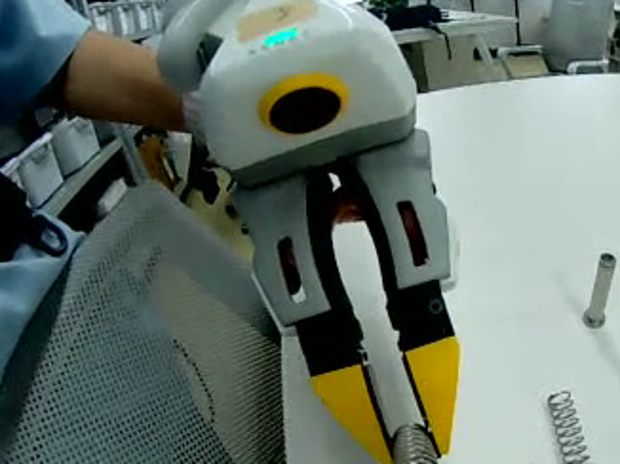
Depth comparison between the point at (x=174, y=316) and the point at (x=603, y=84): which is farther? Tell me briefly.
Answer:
That would be the point at (x=603, y=84).
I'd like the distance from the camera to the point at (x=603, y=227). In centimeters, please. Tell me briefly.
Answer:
It's 30.3 centimetres away.
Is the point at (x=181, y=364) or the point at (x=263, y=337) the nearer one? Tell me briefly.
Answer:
The point at (x=181, y=364) is closest.
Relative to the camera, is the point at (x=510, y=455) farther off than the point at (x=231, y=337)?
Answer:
no
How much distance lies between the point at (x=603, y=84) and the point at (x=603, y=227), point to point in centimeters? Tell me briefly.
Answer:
I get 57.5 centimetres.
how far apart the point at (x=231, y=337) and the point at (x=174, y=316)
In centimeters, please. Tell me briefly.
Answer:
roughly 5.7 centimetres
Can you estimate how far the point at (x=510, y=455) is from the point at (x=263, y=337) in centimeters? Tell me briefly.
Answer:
They're about 24.1 centimetres apart.
